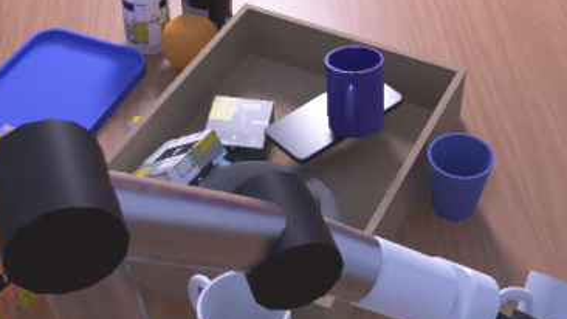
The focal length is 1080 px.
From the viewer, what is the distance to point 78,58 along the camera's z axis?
1.41m

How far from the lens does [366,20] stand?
1.48m

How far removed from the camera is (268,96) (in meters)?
1.35

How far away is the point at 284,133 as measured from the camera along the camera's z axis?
4.089 ft

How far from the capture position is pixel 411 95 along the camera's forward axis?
4.387ft

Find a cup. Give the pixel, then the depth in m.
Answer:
[457,161], 1.215 m

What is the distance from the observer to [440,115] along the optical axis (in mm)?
1223

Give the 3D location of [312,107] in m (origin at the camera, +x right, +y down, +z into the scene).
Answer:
(0.034, -0.061, 1.275)

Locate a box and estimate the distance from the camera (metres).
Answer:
[185, 158], 1.159 metres

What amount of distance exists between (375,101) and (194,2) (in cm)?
32.1

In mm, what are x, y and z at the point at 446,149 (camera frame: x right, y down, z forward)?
(184, -11, 1203)

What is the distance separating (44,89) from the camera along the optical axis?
4.477 feet

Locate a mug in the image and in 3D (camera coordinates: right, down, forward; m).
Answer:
[355, 92], at (0.078, -0.073, 1.159)

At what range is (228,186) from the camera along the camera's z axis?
1187 mm
